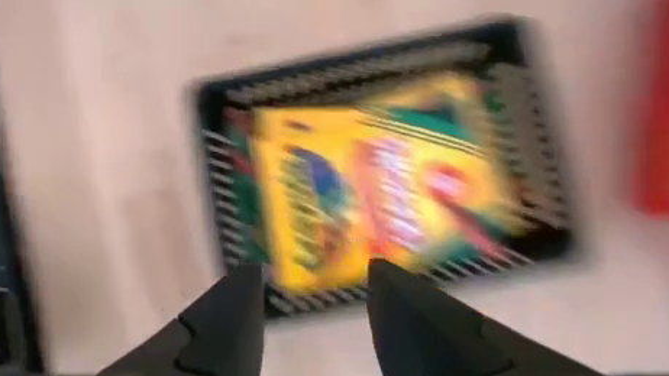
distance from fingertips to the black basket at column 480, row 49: 16.0 centimetres.
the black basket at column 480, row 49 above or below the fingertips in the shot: Above.
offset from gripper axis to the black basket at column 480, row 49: 8.2 centimetres right, 4.4 centimetres up.
